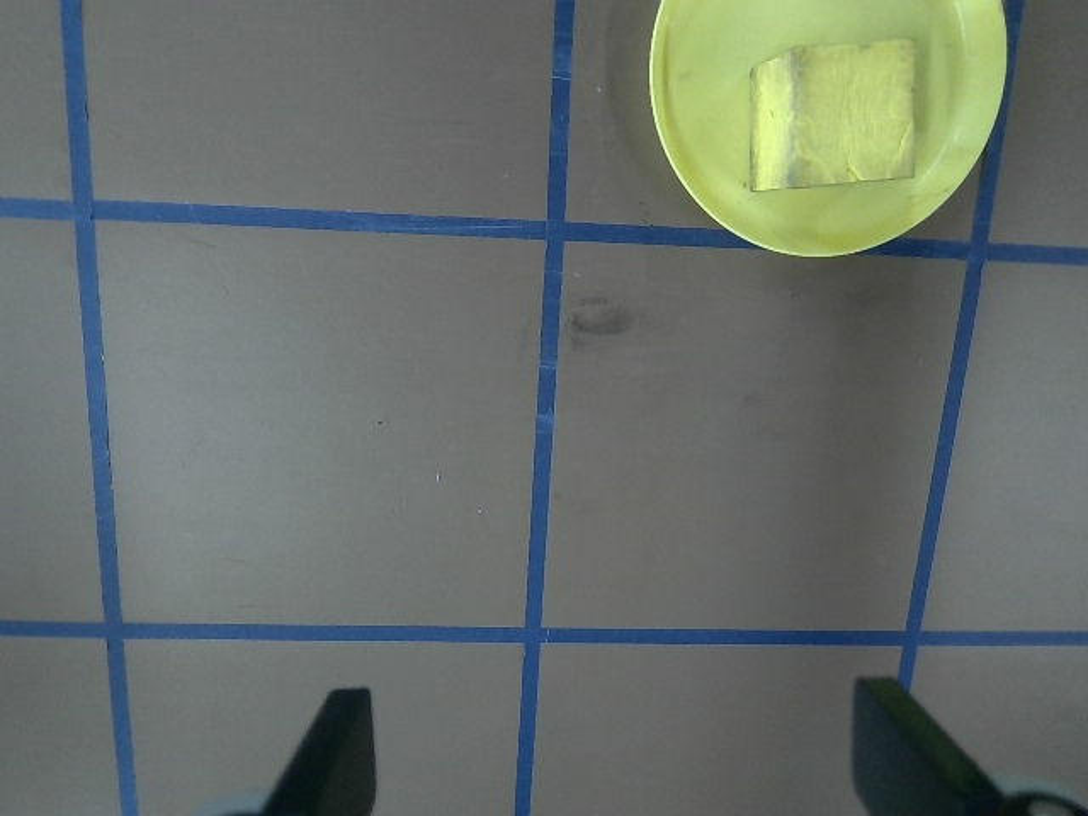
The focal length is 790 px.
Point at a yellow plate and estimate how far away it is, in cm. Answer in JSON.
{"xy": [708, 162], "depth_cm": 41.4}
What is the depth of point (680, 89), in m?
0.406
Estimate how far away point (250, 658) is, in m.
0.467
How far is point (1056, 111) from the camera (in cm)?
42.5
